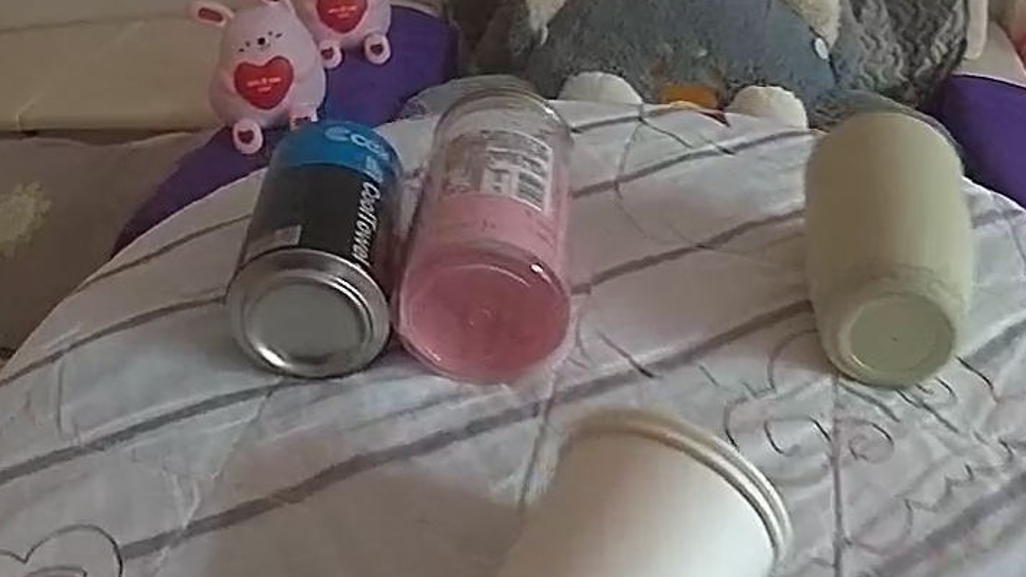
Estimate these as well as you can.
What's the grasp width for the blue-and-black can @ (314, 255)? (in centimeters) About 6.1 cm.
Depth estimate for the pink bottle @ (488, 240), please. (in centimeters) Its depth is about 32.1 cm.
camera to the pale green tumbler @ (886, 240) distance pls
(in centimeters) The pale green tumbler @ (886, 240) sits about 30.8 cm away.
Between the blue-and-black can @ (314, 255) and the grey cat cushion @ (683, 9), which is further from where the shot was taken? The more distant is the grey cat cushion.
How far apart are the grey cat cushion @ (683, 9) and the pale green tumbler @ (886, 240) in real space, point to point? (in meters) roughly 0.690 m
